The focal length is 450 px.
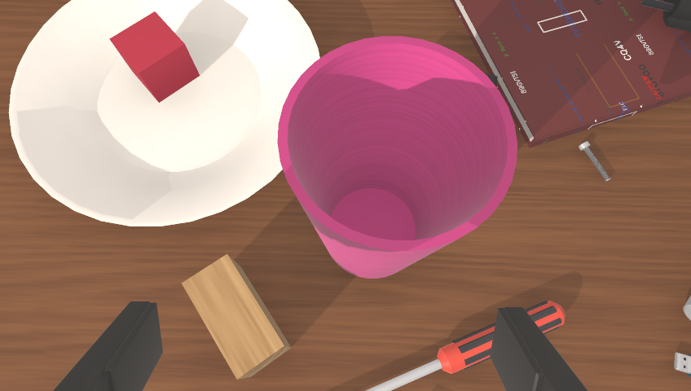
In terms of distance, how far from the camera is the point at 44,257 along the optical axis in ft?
0.76

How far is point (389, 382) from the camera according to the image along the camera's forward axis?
0.21 m

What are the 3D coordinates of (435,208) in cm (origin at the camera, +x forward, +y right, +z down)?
(20.5, 4.1, 0.6)

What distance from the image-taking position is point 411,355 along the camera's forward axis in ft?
0.72

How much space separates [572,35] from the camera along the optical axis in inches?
10.85

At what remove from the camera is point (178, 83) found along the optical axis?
260mm

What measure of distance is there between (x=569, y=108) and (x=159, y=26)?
233 mm

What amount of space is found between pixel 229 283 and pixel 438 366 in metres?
0.10

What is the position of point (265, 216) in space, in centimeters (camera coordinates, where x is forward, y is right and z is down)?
(24.3, -4.3, 1.1)

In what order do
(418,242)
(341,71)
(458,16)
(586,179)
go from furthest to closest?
(458,16) → (586,179) → (341,71) → (418,242)

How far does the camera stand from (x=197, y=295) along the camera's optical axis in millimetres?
197

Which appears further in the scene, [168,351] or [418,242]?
[168,351]

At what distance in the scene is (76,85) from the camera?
25.8cm

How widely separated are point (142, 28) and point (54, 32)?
0.06 metres

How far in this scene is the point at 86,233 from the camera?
0.24 meters

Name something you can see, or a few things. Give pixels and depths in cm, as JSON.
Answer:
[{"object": "plug", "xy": [673, 12], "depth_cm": 26.7}, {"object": "screwdriver", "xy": [475, 347], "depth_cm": 20.9}, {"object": "book", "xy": [578, 60], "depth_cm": 26.9}, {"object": "bolt", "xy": [593, 159], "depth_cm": 25.4}, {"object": "block", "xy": [235, 317], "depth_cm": 19.4}, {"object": "cup", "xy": [395, 151], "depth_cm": 20.8}]

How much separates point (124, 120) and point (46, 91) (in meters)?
0.04

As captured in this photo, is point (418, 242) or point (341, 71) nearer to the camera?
point (418, 242)
